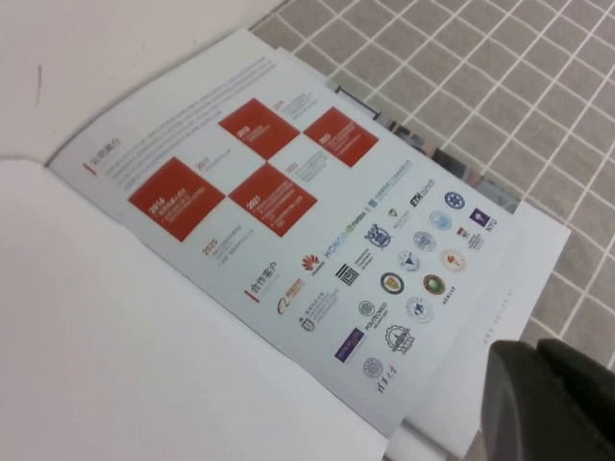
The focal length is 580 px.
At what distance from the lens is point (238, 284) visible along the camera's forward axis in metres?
0.398

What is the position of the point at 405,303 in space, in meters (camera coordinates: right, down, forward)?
(0.070, 0.045, 0.401)

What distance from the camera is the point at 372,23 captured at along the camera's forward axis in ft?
1.873

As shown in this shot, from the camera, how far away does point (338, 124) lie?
48.7 centimetres

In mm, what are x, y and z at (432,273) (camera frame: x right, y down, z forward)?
(94, 25, 421)

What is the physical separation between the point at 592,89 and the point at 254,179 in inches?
13.92

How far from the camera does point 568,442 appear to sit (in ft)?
0.249

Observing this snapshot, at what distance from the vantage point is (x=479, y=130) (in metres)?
0.520

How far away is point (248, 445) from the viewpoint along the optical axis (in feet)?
1.157

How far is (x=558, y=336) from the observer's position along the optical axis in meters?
0.427

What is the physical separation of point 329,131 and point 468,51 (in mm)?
189

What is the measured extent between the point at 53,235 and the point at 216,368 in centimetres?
15.0

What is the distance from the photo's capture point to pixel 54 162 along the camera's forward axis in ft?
1.414

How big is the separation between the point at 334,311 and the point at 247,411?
0.281 ft

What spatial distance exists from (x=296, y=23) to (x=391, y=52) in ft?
0.310

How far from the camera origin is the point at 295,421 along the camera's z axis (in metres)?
0.361

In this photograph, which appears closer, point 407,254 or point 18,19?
point 18,19

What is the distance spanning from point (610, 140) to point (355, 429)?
367 millimetres

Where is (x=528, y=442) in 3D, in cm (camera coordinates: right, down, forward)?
(3.0, 2.7, 7.7)

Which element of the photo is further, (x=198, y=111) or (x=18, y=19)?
(x=198, y=111)

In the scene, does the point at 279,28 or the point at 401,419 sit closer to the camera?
the point at 401,419
